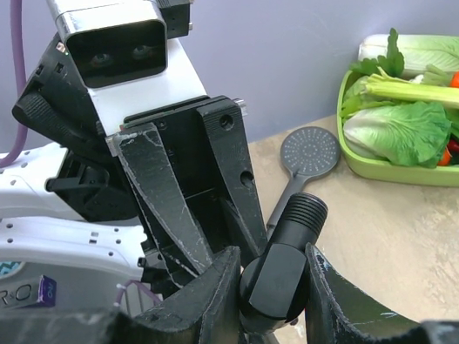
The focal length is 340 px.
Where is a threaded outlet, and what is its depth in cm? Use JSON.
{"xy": [307, 210], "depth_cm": 15.3}
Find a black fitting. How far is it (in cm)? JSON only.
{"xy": [273, 282], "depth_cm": 11.9}
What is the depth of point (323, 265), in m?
0.12
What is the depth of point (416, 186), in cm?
65.1
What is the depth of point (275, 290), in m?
0.12
